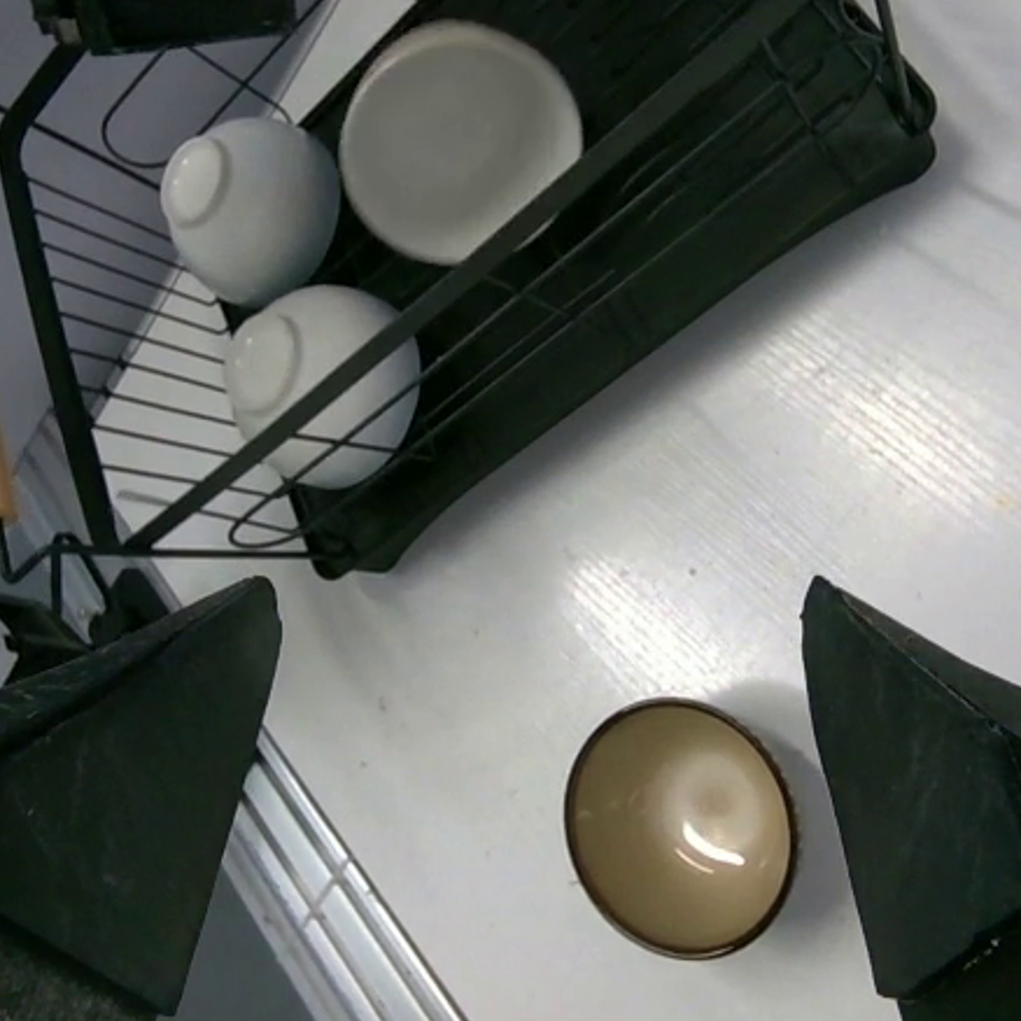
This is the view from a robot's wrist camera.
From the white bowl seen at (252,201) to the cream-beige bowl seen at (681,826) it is 418mm.
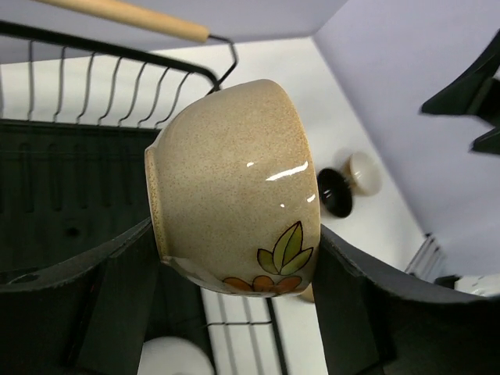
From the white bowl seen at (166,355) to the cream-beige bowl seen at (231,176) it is 293mm.
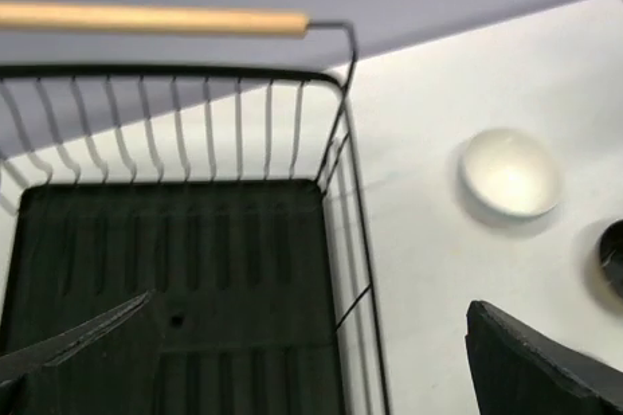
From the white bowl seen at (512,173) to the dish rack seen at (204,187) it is 371mm.
